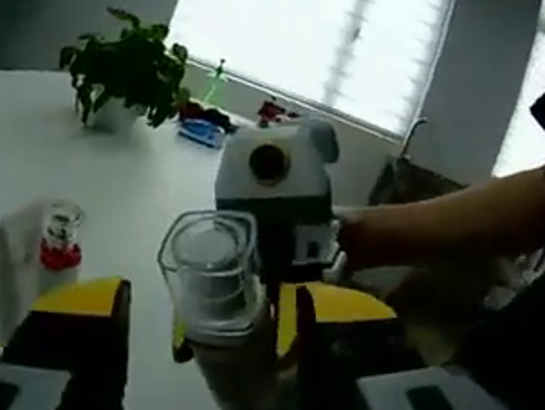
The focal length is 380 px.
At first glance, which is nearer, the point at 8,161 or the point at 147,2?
the point at 8,161

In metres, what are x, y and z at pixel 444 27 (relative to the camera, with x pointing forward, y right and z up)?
(2.098, 1.164, 1.055)

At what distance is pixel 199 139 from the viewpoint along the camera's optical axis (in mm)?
1255

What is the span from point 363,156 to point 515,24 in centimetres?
142.3

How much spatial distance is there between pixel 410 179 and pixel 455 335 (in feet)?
3.585

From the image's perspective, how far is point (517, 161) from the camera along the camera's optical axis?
7.508 ft

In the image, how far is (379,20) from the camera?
2.193 metres

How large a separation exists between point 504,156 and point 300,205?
260.7 cm

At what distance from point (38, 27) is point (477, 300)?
13.403 ft

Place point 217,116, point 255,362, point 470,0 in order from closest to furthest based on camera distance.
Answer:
1. point 255,362
2. point 217,116
3. point 470,0

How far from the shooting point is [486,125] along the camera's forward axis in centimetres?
223.6

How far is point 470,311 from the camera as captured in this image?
8.400 feet

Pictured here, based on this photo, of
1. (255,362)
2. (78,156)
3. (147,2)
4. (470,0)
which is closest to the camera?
(255,362)

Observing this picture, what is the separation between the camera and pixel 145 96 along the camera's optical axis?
0.932 metres

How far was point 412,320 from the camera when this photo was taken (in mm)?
2237

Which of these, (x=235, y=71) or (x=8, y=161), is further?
(x=235, y=71)

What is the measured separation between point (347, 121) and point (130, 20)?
166.4cm

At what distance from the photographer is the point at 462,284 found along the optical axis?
2.549 metres

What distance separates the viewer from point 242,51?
2.372 m

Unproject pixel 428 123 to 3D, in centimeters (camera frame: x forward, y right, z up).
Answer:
(229.7, 102.7, 47.3)

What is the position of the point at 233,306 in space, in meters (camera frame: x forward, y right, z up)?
(0.120, -0.011, -0.033)

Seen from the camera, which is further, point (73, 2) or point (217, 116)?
point (73, 2)

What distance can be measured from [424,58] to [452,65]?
0.192 metres
